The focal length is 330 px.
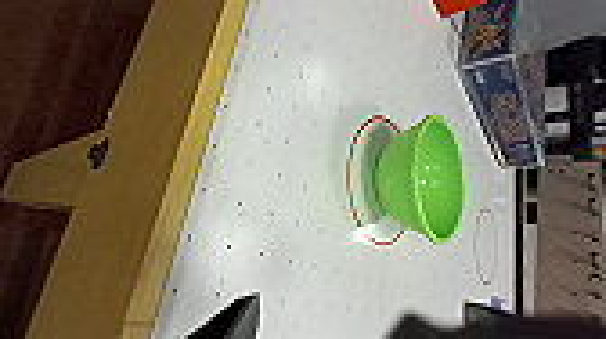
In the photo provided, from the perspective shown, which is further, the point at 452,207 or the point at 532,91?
the point at 532,91

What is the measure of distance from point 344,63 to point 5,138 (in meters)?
0.797

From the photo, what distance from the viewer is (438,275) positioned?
1.321 feet

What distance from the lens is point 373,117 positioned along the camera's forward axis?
0.310m

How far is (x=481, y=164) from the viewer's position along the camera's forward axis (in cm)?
56.6

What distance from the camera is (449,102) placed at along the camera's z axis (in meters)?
0.468

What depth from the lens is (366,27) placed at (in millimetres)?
315

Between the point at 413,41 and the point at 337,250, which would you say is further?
the point at 413,41

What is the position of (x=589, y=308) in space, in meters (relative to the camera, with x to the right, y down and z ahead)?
(1.402, 0.679, 1.596)

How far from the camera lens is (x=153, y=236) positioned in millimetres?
142

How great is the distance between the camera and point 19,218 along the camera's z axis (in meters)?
0.713

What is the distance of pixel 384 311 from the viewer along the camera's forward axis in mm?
306

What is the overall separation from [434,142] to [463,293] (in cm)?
26.6

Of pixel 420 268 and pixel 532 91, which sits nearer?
pixel 420 268

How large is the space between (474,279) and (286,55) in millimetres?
460

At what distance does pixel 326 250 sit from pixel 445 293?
0.251 meters

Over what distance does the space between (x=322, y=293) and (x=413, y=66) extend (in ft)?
0.927

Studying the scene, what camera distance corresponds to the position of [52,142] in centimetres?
76.4

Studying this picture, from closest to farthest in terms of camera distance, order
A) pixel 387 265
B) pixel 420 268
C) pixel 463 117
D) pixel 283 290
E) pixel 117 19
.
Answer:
1. pixel 283 290
2. pixel 387 265
3. pixel 420 268
4. pixel 463 117
5. pixel 117 19

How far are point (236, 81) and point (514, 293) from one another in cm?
74.7

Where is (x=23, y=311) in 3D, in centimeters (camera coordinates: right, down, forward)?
(-60.6, 30.9, 70.9)

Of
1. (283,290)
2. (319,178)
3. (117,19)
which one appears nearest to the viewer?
(283,290)

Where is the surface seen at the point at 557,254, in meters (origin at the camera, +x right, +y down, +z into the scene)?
(1.400, 0.466, 1.798)
